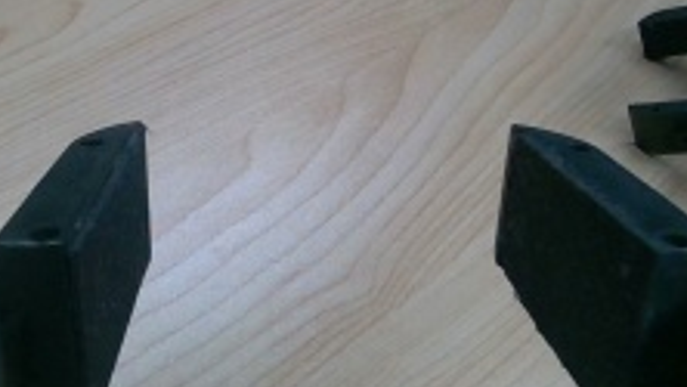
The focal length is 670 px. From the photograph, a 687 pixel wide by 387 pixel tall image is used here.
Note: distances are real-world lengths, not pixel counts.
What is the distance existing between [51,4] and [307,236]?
0.480 ft

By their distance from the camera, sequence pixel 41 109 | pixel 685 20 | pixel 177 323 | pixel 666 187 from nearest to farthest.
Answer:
pixel 177 323 → pixel 41 109 → pixel 666 187 → pixel 685 20

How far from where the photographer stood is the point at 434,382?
221 mm

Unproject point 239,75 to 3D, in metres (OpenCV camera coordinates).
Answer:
(-0.043, -0.048, 0.269)

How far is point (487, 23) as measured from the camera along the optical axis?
1.096 feet

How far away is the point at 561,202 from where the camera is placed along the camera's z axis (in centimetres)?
8.9

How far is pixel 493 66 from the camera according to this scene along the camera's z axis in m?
0.316

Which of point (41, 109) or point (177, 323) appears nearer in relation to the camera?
point (177, 323)

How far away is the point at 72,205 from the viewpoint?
0.074 meters

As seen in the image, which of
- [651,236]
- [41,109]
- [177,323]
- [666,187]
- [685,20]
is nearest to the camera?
[651,236]

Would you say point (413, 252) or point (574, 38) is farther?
point (574, 38)

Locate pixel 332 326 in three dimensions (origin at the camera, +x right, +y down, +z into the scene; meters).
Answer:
(-0.004, 0.042, 0.221)

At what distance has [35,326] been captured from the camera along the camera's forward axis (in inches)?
2.72

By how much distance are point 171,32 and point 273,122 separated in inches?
2.41

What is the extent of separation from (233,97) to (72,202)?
19.2 centimetres

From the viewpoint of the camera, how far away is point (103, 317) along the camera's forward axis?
7.7 cm

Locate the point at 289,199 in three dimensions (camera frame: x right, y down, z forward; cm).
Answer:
(-2.0, 0.2, 24.3)

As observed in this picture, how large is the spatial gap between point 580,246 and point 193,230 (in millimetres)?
160

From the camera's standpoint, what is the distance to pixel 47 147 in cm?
22.6

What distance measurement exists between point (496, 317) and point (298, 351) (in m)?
0.072

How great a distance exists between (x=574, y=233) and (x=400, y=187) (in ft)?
0.568

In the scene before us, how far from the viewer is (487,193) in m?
0.270

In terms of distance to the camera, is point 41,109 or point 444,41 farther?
point 444,41
